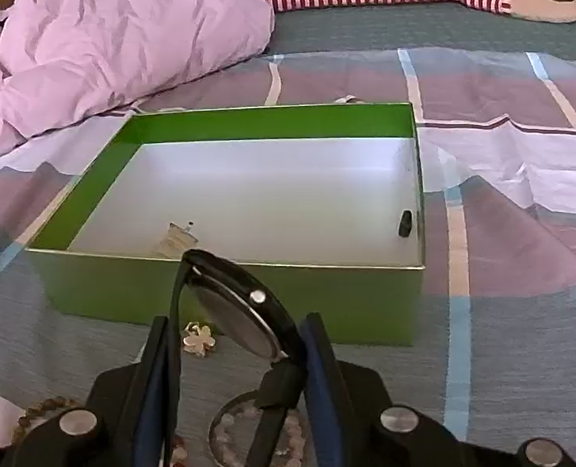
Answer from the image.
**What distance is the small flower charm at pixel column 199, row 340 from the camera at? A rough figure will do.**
321 mm

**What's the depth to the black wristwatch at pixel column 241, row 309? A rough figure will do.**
124 mm

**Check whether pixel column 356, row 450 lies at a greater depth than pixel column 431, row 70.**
nope

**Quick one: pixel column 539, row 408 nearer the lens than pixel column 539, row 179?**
yep

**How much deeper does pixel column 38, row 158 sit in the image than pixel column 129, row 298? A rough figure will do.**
246 mm

